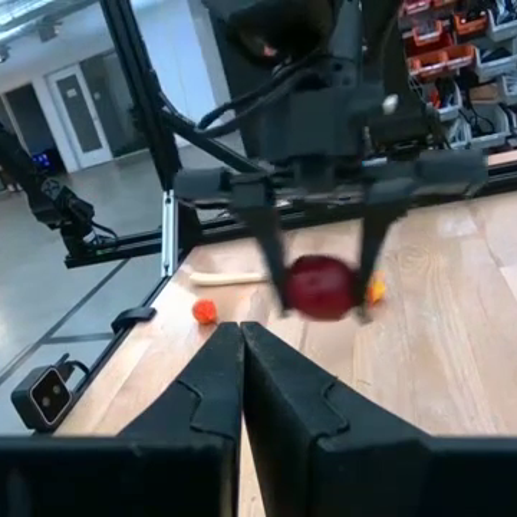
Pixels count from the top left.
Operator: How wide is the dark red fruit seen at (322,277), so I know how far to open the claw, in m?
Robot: 0.037
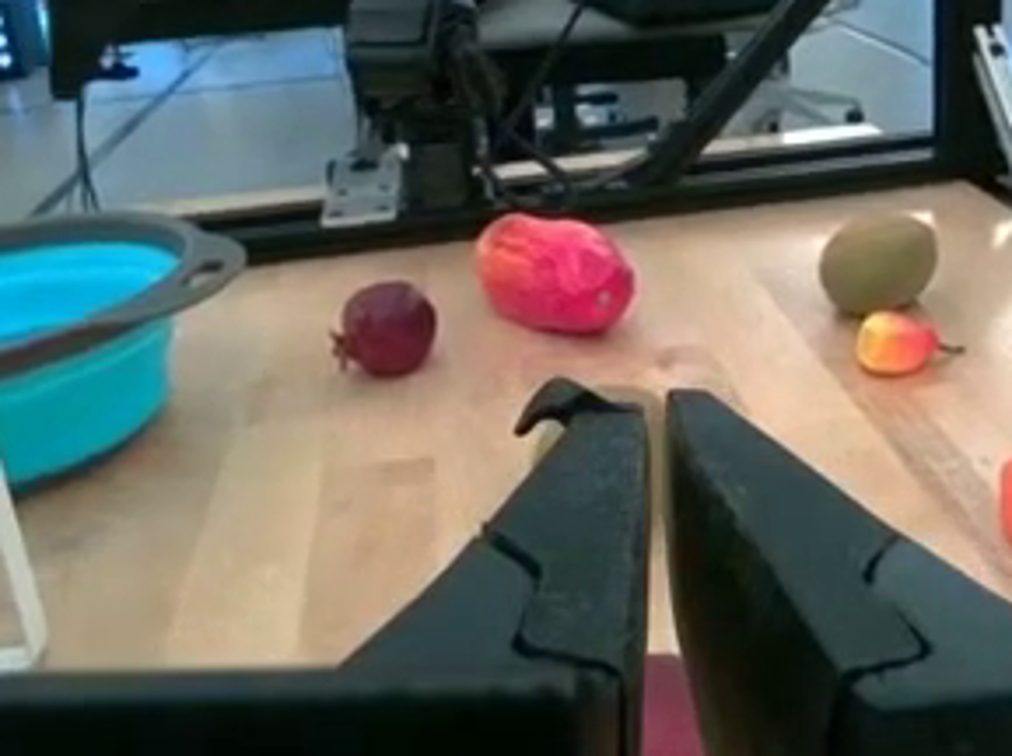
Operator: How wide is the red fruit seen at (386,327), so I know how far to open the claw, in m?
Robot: 0.045
